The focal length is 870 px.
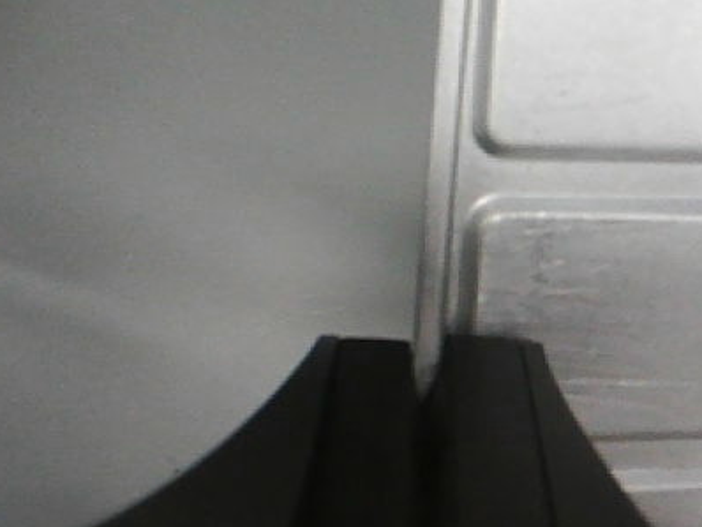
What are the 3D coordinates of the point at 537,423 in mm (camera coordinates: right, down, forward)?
(20, 17, 94)

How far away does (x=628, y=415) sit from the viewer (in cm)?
14.0

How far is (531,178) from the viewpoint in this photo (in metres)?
0.129

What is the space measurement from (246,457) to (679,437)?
3.38 inches

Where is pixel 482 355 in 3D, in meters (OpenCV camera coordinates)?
(0.017, 0.012, 0.110)

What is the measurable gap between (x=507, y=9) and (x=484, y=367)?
0.172 ft

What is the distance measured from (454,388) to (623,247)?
0.046 meters

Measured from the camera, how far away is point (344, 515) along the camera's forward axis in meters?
0.082

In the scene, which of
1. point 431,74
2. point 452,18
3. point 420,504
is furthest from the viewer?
point 431,74

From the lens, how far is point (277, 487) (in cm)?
7.9

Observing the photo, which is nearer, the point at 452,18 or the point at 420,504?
the point at 420,504

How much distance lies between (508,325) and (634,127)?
3.6 cm

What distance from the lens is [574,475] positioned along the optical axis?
8.3 centimetres

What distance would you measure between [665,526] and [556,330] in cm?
4.0

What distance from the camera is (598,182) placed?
130mm

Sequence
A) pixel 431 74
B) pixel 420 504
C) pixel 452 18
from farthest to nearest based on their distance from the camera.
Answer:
pixel 431 74, pixel 452 18, pixel 420 504

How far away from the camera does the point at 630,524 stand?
0.246 ft

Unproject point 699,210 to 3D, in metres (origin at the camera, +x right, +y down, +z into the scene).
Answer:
(0.054, -0.008, 0.132)

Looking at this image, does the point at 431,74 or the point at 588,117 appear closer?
the point at 588,117

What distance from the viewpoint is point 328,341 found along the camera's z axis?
0.369 feet

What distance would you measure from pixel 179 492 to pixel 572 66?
0.083 m

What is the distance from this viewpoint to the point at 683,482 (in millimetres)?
144

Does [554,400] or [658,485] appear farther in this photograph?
[658,485]
